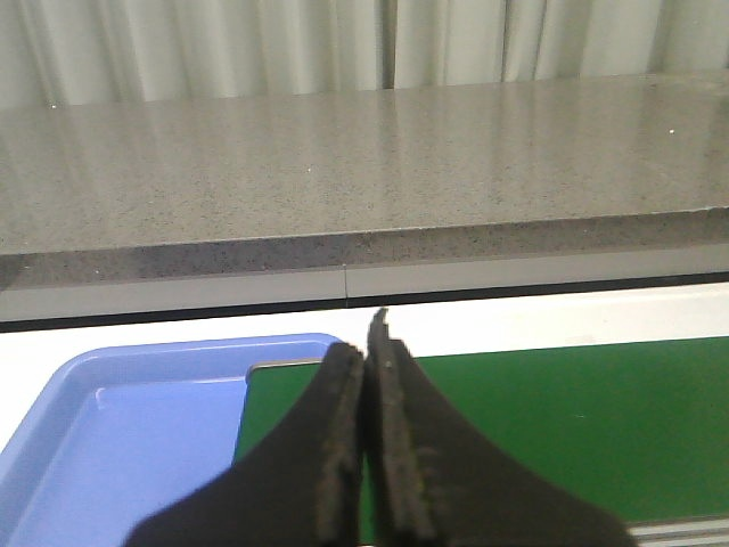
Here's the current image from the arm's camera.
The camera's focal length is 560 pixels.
How far back from pixel x=250, y=375 is pixel x=508, y=225 along the optical axis (cm)? Reply in plain English.
Answer: Around 14.6 centimeters, I think.
Is distance camera to pixel x=478, y=89 smaller than 56 centimeters?
Answer: No
What's the depth of pixel x=220, y=278 in this frame (cm)? Reply in plain English.
Answer: About 59.5 centimeters.
I need to know which is nearer the camera, pixel x=70, y=256 or pixel x=354, y=433. Reply in plain English.
Answer: Pixel x=354, y=433 is closest.
Checking: how far is pixel x=508, y=225 from pixel x=220, y=278 (cm)? Reply in plain English.
Answer: Straight line: 30.7 centimeters.
what's the real distance pixel x=478, y=89 to pixel x=19, y=292
(in cm) Reply in plain English.
Answer: 85.1 centimeters
